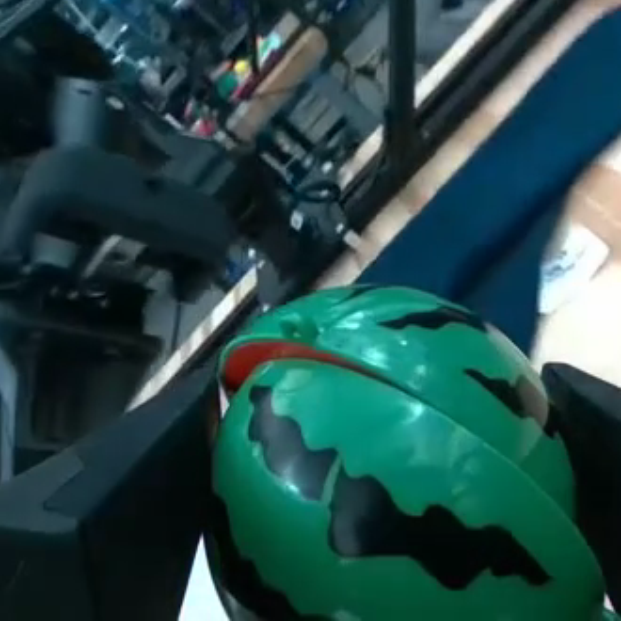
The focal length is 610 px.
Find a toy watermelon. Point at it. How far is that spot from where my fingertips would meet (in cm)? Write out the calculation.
Where the fingertips would meet: pixel (378, 395), depth ≈ 11.0 cm
Toy watermelon: pixel (381, 437), depth ≈ 7.0 cm
Ahead = object depth − fingertip depth = 7.0 − 11.0 = -4.0 cm
Right of the fingertips ≈ -0.3 cm
Down from the fingertips ≈ -0.2 cm
Distance = √(ahead² + right² + down²) = √((-4.0)² + (-0.3)² + (-0.2)²) = 4.0 cm
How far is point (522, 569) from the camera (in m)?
0.07
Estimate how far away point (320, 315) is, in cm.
8.7
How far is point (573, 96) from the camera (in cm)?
41.7
